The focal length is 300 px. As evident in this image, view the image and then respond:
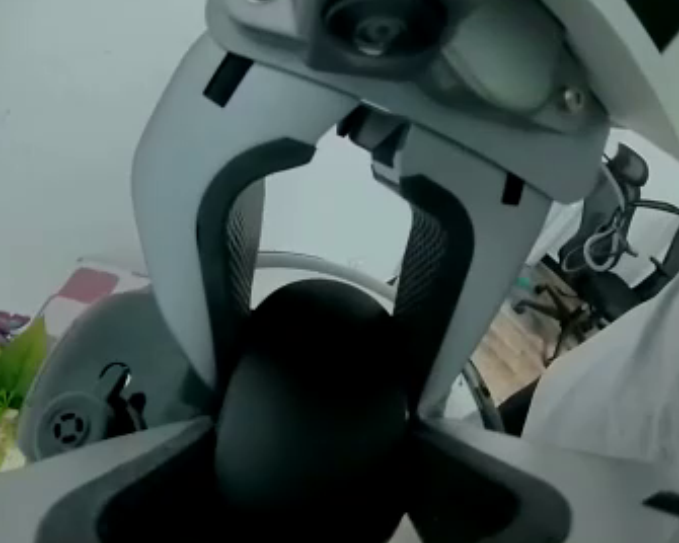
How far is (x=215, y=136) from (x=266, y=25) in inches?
1.30

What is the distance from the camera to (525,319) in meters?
1.787

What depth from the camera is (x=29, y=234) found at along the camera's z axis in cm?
30.0

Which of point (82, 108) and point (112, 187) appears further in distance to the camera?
point (112, 187)

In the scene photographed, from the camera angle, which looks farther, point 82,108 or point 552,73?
point 82,108

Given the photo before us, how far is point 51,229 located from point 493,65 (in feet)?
1.687

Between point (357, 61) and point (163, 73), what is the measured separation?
390 millimetres

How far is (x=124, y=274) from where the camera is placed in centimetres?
39.7

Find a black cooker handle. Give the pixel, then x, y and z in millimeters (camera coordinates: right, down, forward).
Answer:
(313,438), at (-7, 47, 80)

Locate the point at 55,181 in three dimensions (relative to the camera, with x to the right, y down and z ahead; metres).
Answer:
(-0.365, -0.120, 0.291)

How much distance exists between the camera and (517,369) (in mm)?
1507

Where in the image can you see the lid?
[92, 367]

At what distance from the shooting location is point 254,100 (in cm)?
7.4

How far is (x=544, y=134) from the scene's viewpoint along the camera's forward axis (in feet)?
0.259

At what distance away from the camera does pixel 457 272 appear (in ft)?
0.342

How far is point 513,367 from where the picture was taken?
150.7 cm

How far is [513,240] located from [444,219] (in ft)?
0.084

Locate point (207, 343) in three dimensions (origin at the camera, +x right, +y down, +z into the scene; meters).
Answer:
(-0.048, 0.027, 0.104)

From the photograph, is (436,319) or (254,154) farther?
(436,319)
